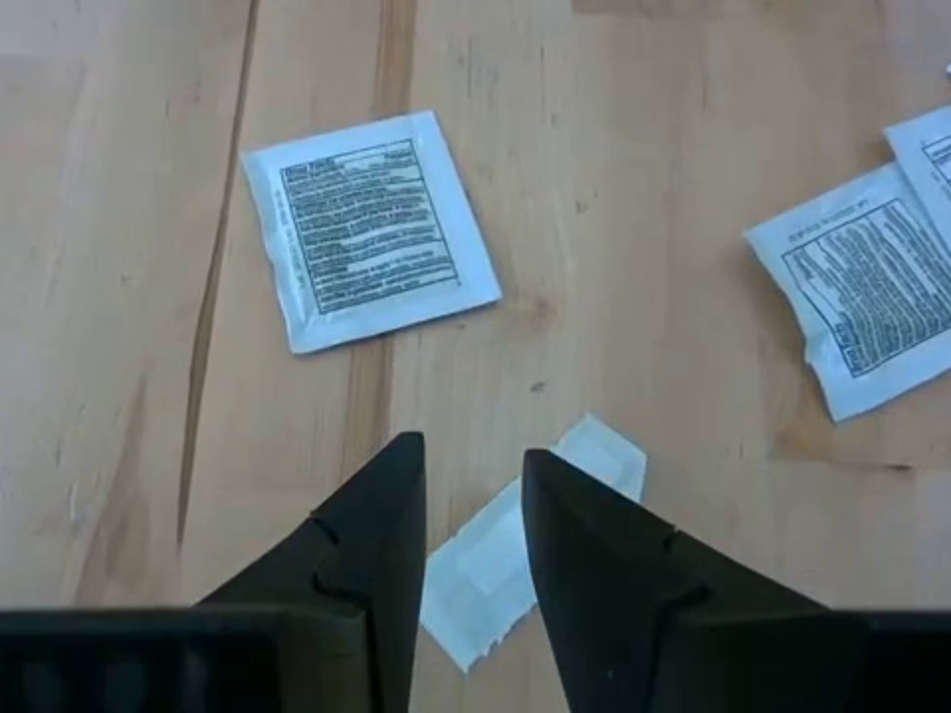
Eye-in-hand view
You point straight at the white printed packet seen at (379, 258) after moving 19 mm to the left and 26 mm up.
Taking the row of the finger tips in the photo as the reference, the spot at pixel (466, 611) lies below it.
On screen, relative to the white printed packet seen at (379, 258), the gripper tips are lower.
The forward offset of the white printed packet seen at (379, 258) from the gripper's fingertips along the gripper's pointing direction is 58 mm.
